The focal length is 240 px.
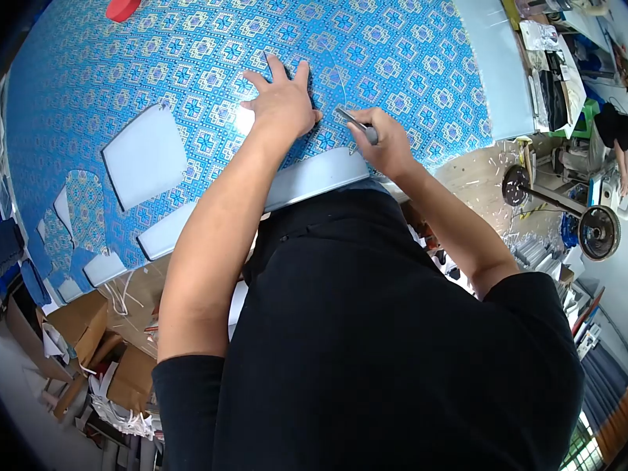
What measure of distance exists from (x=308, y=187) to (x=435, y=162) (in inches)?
10.76

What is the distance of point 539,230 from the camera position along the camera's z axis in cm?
160.8

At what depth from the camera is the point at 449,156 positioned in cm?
43.4

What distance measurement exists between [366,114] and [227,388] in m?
0.375

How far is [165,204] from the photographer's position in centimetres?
42.2

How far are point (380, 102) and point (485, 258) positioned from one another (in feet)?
1.072

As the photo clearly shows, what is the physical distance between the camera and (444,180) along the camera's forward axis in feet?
4.405

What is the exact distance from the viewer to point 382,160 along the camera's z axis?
1.177 feet

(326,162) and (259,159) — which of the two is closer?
(259,159)

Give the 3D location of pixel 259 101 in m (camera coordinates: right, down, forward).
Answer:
(-0.078, -0.187, 0.294)

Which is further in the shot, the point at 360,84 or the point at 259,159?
the point at 360,84

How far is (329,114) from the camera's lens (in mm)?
382

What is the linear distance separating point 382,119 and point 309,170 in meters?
0.163

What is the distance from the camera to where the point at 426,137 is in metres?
0.407

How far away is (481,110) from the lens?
38.2 centimetres

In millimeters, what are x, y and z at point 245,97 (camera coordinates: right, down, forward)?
(-122, -237, 357)

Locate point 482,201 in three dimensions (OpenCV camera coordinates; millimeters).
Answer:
(1234, -250, 1446)

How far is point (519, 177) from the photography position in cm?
131.3

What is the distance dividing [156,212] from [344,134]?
1.337 feet

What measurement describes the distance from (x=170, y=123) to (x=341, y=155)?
0.333 m
